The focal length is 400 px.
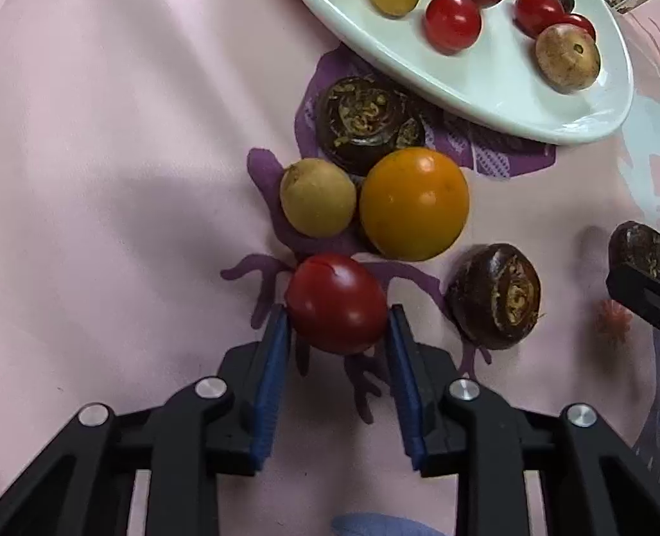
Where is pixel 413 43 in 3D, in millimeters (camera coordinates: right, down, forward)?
(41, -109, 168)

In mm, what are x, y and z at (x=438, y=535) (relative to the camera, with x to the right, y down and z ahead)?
(46, 121, 142)

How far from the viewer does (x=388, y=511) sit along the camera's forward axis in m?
0.140

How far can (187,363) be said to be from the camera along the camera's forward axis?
0.130 metres

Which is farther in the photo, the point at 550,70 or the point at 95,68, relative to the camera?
the point at 550,70

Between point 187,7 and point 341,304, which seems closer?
point 341,304

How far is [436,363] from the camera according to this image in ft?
0.308

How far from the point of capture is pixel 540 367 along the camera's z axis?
16.6 centimetres

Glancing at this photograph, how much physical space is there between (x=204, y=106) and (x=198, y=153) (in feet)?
0.067

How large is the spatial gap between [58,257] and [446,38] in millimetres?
194

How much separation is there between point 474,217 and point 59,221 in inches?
6.80

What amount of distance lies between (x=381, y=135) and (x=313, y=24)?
74 mm

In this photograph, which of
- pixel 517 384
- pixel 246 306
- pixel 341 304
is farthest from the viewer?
pixel 517 384

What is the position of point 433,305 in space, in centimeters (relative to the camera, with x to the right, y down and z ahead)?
(4.2, 1.6, 15.6)

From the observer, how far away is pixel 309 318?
117 mm

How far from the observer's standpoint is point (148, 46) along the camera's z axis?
0.139 m

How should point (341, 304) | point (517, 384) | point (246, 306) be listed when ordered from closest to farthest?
1. point (341, 304)
2. point (246, 306)
3. point (517, 384)

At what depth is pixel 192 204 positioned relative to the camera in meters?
0.138

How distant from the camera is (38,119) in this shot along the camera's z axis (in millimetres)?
123

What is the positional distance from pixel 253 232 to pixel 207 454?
9.0 cm

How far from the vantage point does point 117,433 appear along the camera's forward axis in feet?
0.223

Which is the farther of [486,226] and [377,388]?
[486,226]

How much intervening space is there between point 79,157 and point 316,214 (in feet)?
0.316
